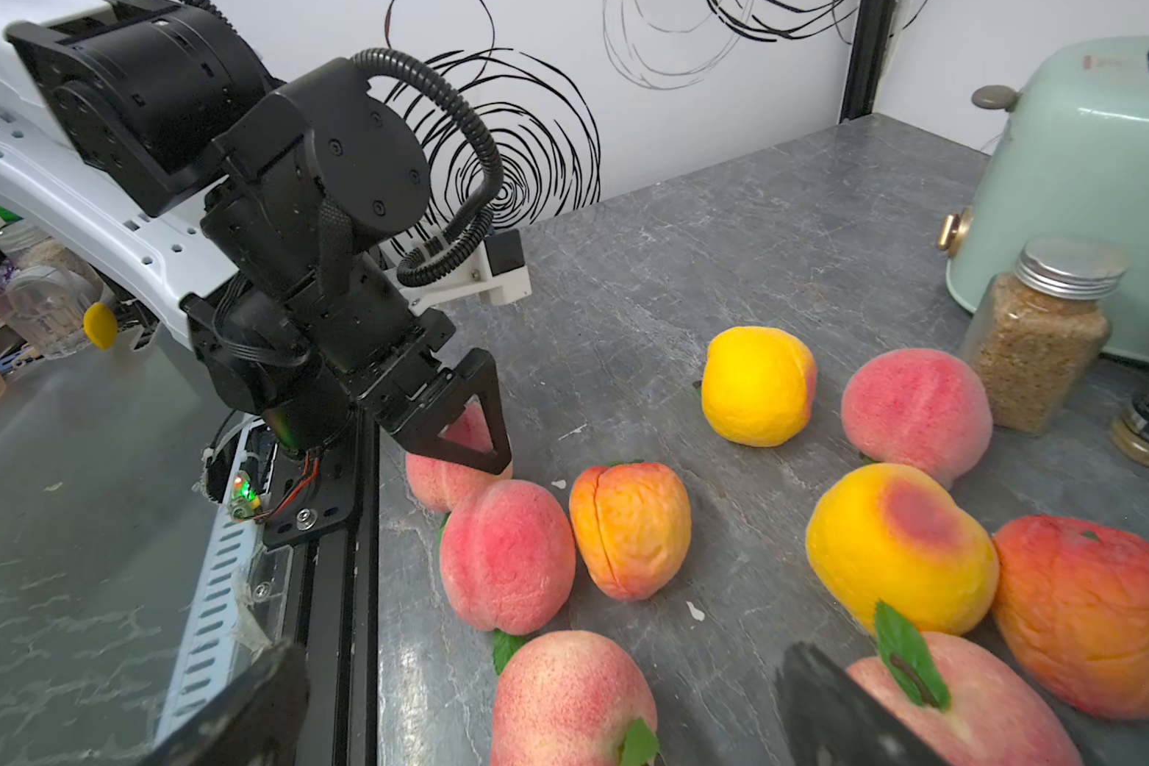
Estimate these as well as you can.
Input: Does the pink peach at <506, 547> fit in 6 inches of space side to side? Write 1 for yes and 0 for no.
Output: 1
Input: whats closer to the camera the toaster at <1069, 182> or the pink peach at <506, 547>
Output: The pink peach.
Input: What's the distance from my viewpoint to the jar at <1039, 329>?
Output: 10.9 inches.
